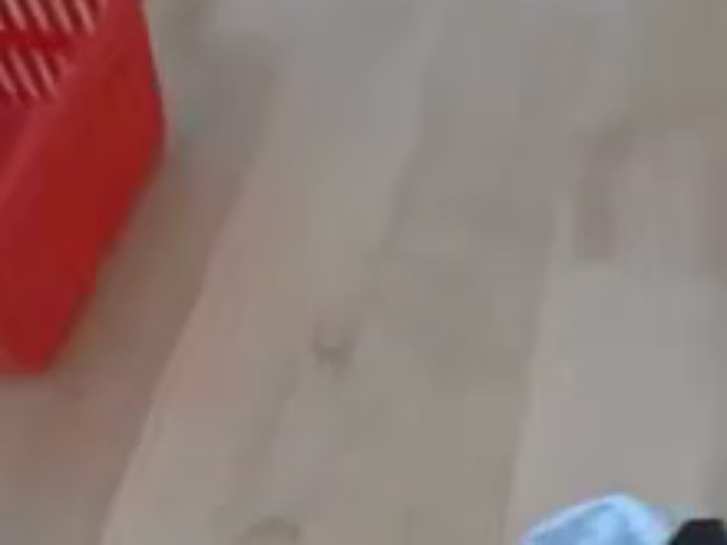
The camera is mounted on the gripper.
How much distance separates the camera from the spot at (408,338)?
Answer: 0.283 m.
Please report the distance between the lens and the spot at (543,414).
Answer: 0.260 m.
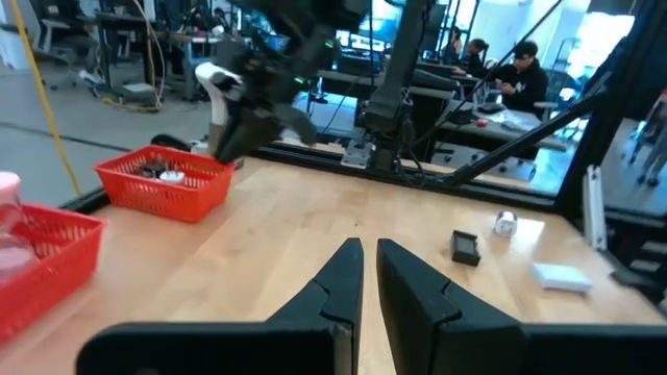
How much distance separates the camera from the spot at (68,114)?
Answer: 3.245 m.
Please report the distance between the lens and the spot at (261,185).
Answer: 0.582 m.
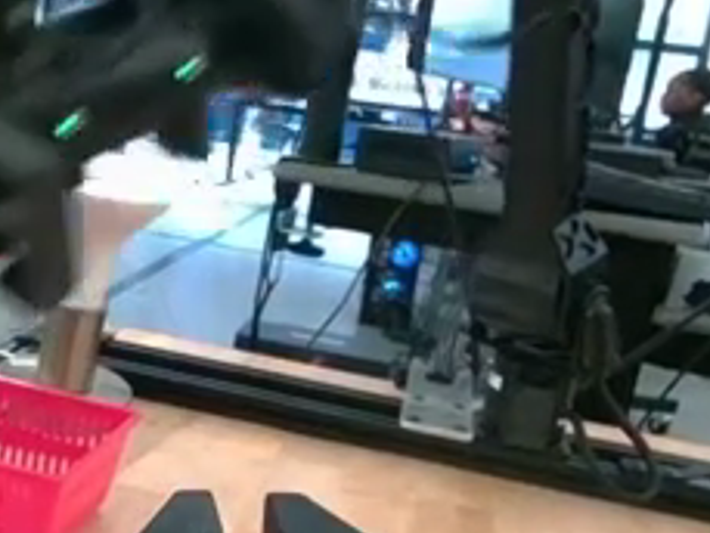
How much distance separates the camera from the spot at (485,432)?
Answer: 0.735 m.
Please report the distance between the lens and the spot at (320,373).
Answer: 0.832 m.
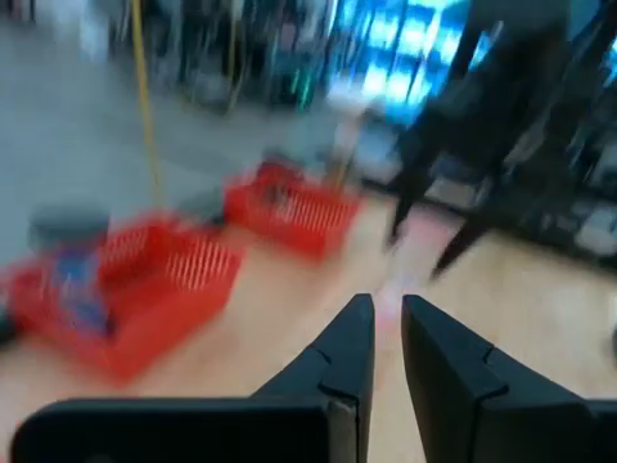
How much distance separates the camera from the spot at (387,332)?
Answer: 0.403 m.
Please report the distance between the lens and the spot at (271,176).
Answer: 0.576 m.
